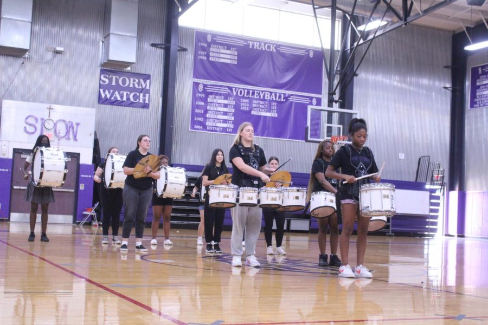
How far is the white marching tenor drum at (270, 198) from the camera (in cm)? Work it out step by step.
Endpoints: (259, 197), (282, 197)
Actual span ≈ 29.2 cm
Span in the image = 282 - 259 = 23 px
Focal length ≈ 570 px
Distance from the camera = focal length × actual span / span in the image = 570 × 29.2 / 23 = 723.7 cm
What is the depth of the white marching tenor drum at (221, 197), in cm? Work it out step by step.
Endpoints: (208, 194), (238, 194)
Actual span ≈ 36.0 cm
Span in the image = 238 - 208 = 30 px
Distance from the camera = focal length × actual span / span in the image = 570 × 36.0 / 30 = 684.0 cm
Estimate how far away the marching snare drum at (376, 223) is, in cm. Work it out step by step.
Endpoints: (368, 224), (386, 223)
Actual span ≈ 20.9 cm
Span in the image = √((386 - 368)² + (224 - 223)²) = 18 px
Distance from the camera = focal length × actual span / span in the image = 570 × 20.9 / 18 = 661.8 cm
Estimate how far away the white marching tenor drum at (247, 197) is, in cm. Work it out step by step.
Endpoints: (238, 196), (258, 196)
Actual span ≈ 23.8 cm
Span in the image = 258 - 238 = 20 px
Distance from the camera = focal length × actual span / span in the image = 570 × 23.8 / 20 = 678.3 cm
